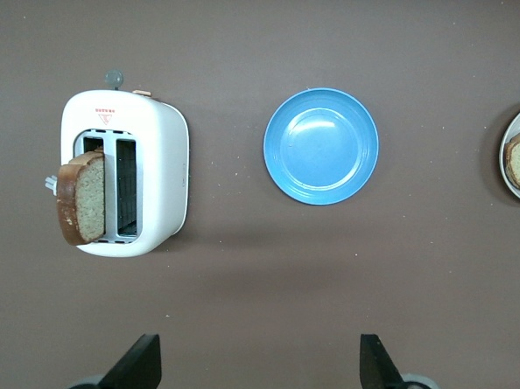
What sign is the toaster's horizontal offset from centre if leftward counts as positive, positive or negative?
Positive
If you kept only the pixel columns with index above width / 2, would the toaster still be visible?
No
